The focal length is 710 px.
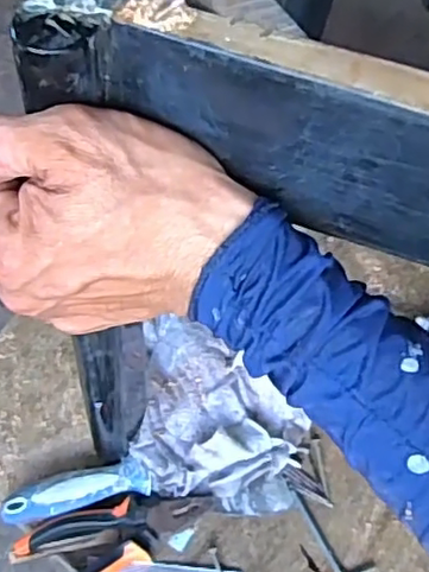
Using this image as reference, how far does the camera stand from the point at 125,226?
249 millimetres

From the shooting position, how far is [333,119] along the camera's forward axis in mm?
245

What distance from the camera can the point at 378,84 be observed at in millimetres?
237

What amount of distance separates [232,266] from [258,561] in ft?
1.276

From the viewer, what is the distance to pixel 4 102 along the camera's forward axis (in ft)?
5.023

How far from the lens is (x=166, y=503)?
56.9 cm

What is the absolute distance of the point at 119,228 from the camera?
249mm

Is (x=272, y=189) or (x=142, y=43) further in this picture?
(x=272, y=189)

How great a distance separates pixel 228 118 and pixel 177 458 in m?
0.385

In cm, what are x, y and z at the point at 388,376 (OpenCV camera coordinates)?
(5.5, 3.0, 24.4)

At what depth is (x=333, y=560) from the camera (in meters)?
0.574

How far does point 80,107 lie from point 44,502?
0.395m

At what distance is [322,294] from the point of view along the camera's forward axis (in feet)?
0.828

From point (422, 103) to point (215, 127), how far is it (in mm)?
71

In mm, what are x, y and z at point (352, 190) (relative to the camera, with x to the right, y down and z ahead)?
(48, -34, 265)

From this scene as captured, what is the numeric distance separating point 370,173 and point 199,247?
0.064 m

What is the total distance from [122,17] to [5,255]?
0.094 m

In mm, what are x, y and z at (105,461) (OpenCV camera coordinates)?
(-92, 145, 583)

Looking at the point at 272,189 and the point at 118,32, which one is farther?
the point at 272,189

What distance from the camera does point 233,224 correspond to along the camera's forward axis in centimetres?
25.8
